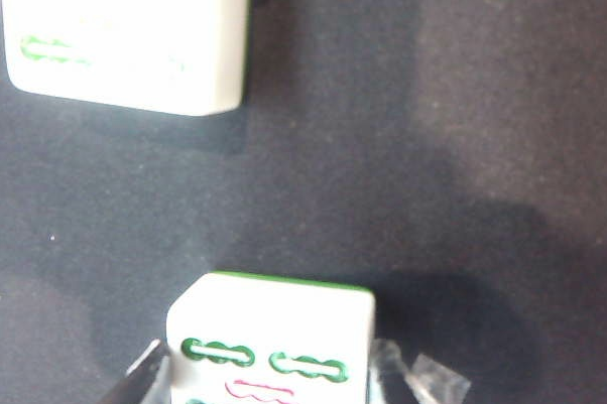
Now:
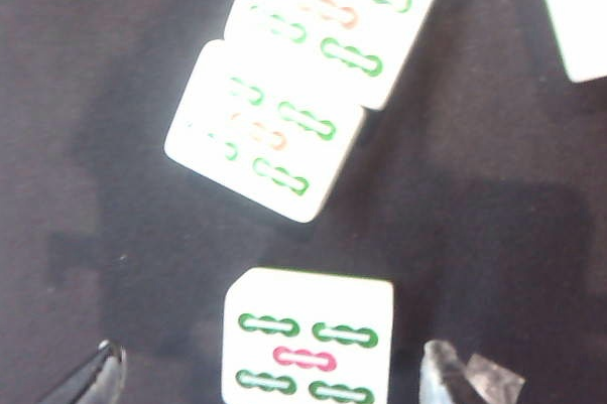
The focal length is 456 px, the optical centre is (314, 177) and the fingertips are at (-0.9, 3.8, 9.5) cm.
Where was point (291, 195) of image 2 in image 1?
[174, 87]
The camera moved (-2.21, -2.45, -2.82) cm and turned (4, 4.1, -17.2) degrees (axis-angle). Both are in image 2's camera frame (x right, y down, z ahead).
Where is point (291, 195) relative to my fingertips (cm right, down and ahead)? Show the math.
In image 1: (174, 87)
Lens distortion: small
With the camera's turn undone = (174, 87) rotated by (-4, -4.1, 17.2) degrees = (169, 75)
Shift in x = 169 - 291 = -122 px
Pixels from centre = 169 - 314 = -145 px
Depth = (focal length × move right - pixels from centre × move ahead) / shift = (456 × (-2.21) - (-145) × (-2.82)) / (-122) = (-1007.76 - 408.9) / (-122) = -1416.66 / (-122) = 11.6 cm
Right of the camera = (x - centre x) × depth / focal length = (291 - 314) × 11.6 / 456 = -0.6 cm
Down from the camera = (y - centre y) × depth / focal length = (195 - 177) × 11.6 / 456 = 0.5 cm
From the fingertips = (right, down, depth) - fingertips = (-0.6, 0.5, 11.6) - (-0.9, 3.8, 9.5) = (0.3, -3.3, 2.1) cm
Between the fingers? no
